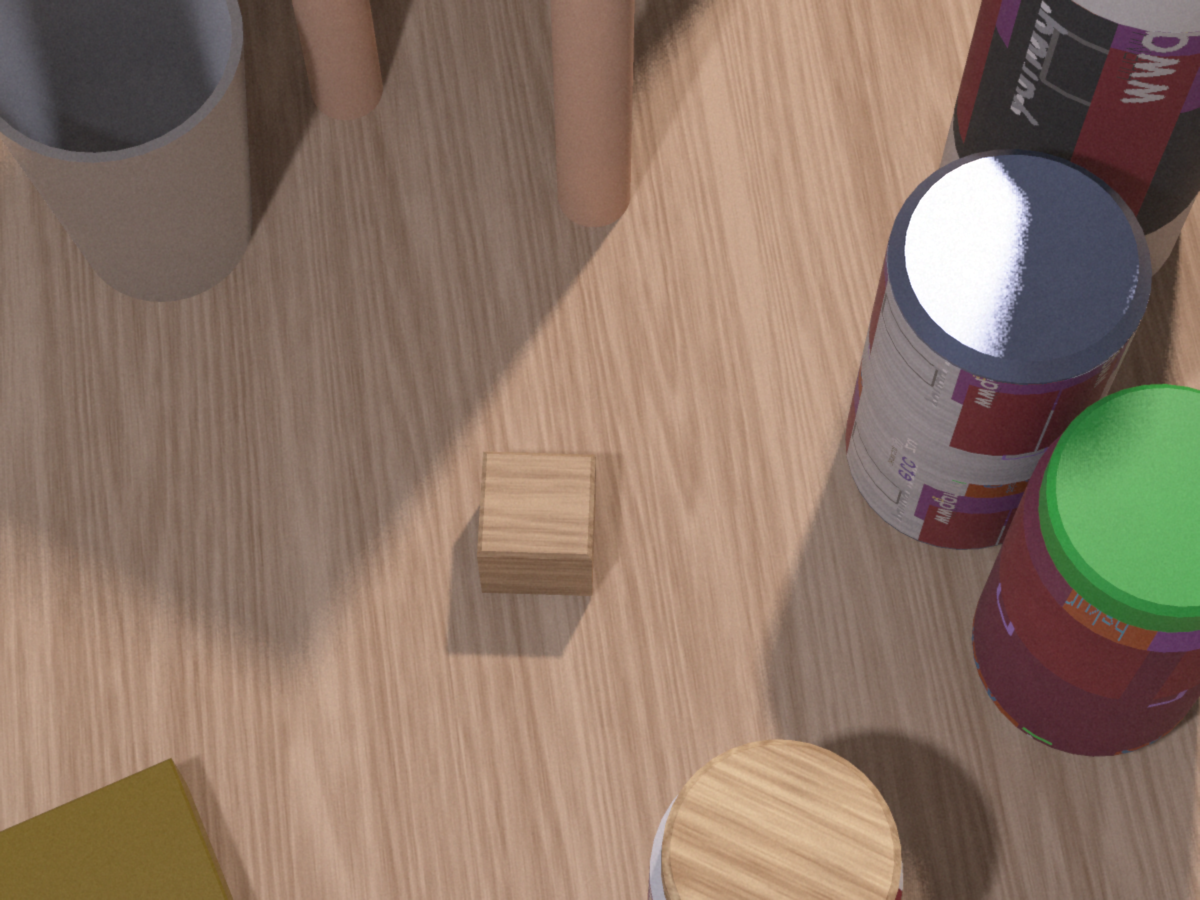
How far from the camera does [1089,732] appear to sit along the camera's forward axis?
64.6 cm

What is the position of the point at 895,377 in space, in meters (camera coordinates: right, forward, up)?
(0.077, 0.622, 0.019)

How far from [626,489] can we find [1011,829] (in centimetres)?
14.7

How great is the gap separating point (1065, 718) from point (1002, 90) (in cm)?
17.0

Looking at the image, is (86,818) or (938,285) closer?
(938,285)

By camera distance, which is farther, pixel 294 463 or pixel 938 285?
pixel 294 463

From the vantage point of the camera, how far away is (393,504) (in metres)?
0.702

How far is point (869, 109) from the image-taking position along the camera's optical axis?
75.5 centimetres

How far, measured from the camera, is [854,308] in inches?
28.62

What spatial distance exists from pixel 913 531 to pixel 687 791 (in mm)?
152

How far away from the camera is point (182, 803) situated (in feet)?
2.090

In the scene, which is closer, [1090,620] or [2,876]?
[1090,620]

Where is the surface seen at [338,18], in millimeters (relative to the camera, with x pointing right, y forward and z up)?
(-76, 702, 126)

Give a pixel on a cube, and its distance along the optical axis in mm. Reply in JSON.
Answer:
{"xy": [537, 523], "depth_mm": 665}

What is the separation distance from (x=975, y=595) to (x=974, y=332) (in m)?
0.125

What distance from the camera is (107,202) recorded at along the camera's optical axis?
2.148ft

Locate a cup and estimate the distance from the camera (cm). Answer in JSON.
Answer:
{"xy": [125, 97], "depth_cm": 71.8}

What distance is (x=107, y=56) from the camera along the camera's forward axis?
70.0cm

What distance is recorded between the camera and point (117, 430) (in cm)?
71.1
